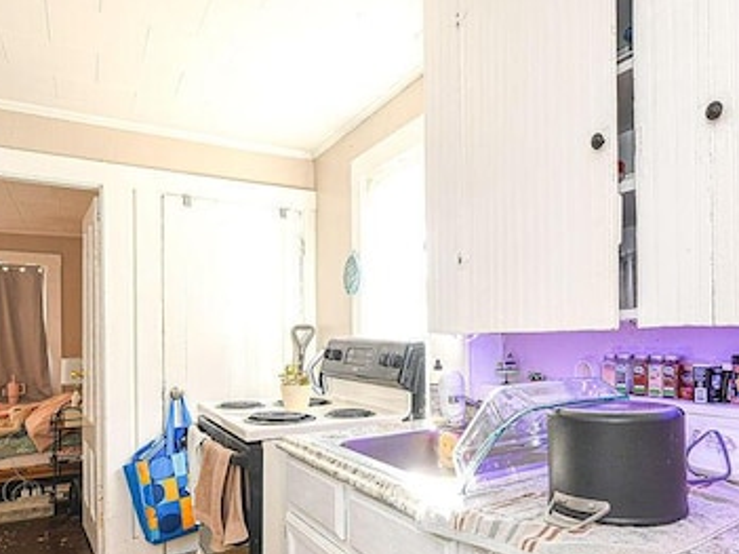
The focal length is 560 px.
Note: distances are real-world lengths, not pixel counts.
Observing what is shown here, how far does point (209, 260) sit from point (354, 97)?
4.24ft

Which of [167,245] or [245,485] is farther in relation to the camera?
[167,245]

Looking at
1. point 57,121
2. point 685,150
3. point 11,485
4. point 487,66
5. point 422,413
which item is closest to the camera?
point 685,150

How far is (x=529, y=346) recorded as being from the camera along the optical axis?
5.87 feet

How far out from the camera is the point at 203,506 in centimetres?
209

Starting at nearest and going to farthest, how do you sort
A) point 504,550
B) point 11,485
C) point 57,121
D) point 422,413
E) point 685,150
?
point 504,550, point 685,150, point 422,413, point 57,121, point 11,485

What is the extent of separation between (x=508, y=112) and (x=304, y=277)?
2.34 metres

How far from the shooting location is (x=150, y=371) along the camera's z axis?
10.6ft

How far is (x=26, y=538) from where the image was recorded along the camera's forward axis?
11.8 feet

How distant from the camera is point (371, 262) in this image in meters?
2.93

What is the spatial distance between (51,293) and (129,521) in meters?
3.83

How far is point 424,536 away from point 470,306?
29.0 inches

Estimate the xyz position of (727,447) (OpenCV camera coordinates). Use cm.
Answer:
(74, 35, 104)

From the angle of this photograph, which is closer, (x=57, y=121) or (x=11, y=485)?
(x=57, y=121)

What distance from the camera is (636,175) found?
3.64ft

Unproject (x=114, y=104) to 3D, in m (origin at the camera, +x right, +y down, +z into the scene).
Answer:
(-1.23, -0.83, 3.12)

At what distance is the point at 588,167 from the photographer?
3.99 feet

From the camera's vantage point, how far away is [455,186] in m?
1.70

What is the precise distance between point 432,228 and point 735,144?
989 millimetres

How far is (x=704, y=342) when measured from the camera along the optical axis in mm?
1234

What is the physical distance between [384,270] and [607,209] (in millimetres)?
1766

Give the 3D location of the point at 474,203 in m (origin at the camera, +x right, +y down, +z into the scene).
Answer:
(0.31, -0.20, 1.61)

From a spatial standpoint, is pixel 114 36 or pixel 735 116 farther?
pixel 114 36
